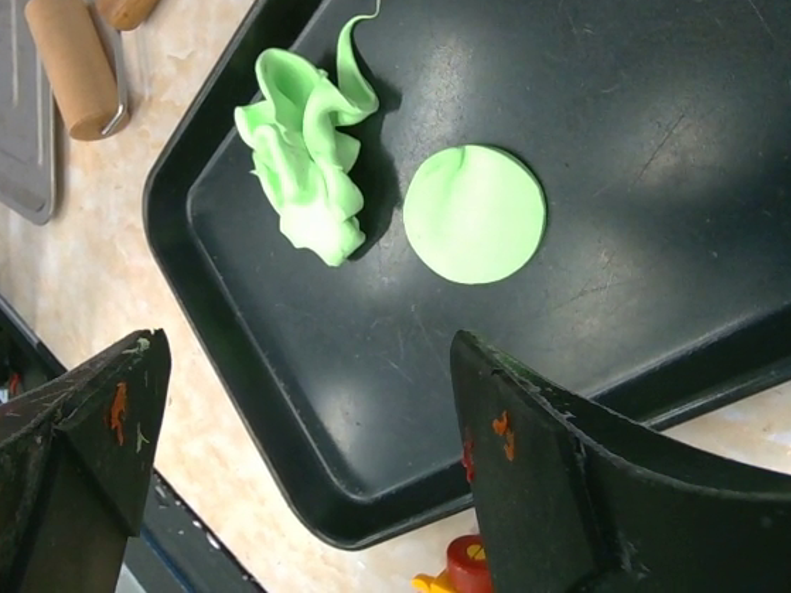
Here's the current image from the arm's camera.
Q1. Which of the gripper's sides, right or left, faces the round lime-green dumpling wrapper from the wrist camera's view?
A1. Right

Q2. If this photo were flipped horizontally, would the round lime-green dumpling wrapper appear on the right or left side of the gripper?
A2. Left

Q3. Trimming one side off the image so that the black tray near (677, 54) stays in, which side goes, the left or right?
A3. Left

